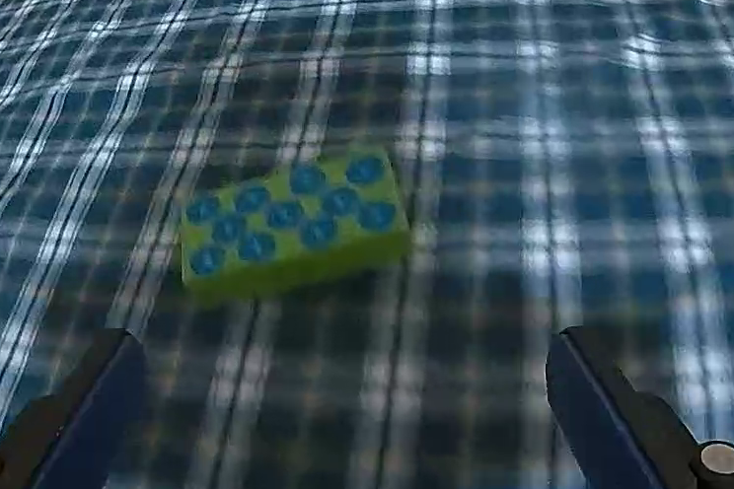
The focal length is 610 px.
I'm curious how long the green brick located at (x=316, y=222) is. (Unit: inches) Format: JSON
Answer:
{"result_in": 2.3}
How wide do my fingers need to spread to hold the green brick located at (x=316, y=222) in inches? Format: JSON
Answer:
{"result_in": 1.2}
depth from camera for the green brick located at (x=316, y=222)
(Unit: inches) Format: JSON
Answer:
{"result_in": 6.1}
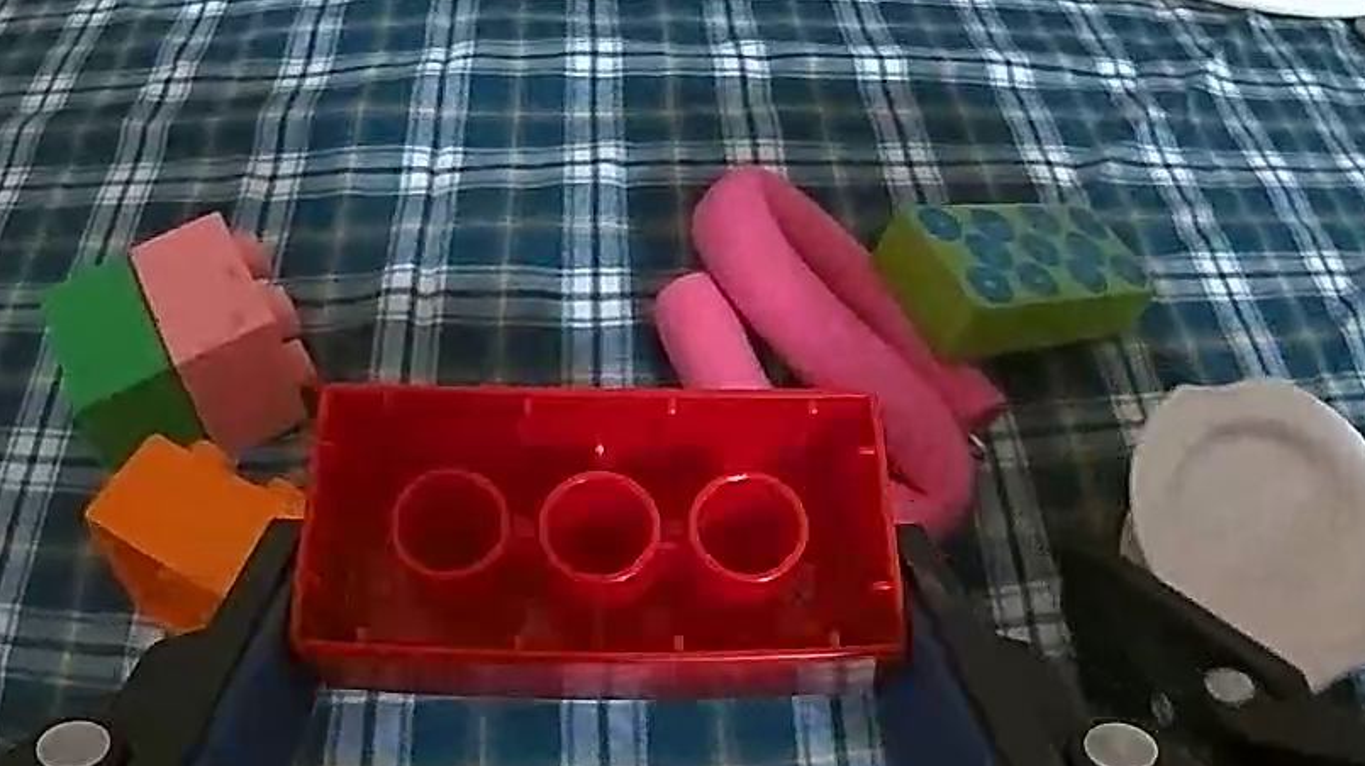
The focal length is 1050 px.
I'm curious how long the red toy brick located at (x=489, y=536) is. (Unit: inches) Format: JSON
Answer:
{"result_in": 2.5}
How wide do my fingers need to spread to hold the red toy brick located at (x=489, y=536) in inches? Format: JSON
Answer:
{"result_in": 1.3}
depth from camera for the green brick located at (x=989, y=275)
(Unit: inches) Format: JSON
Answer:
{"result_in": 7.3}
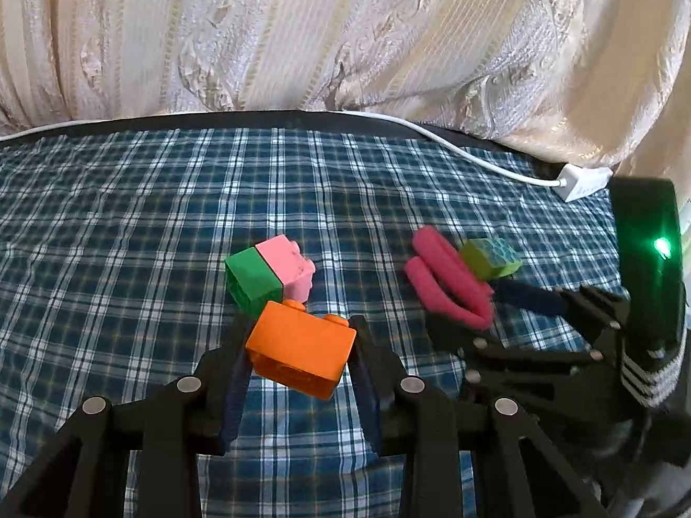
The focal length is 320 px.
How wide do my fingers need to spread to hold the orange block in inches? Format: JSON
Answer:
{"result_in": 1.2}
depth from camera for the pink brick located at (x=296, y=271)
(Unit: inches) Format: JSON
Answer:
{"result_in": 6.8}
